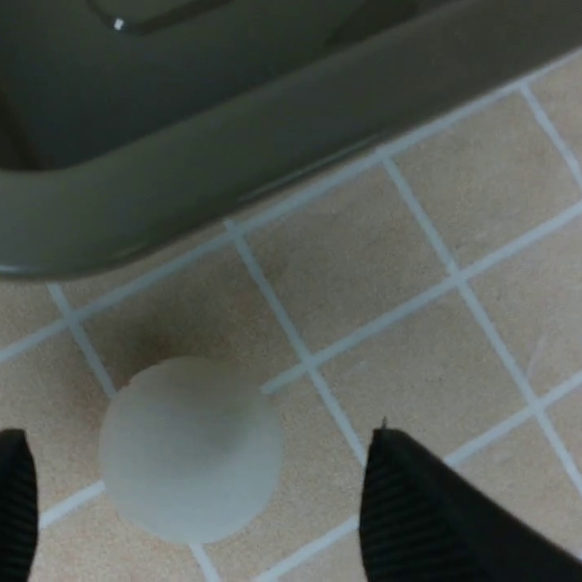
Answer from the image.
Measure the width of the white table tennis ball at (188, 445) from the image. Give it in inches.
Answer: 1.5 inches.
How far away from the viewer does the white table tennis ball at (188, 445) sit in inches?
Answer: 5.7 inches.
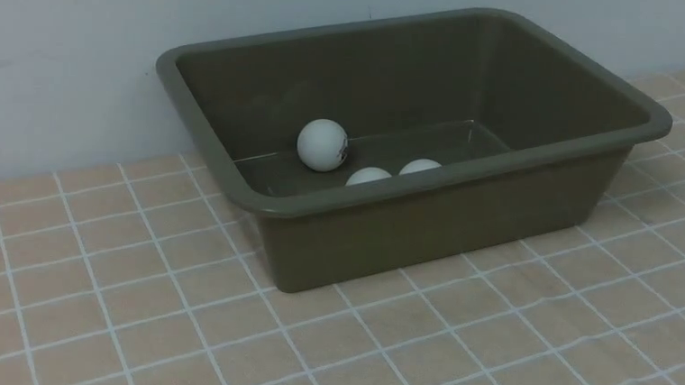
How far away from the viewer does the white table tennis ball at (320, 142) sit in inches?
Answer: 24.2 inches.
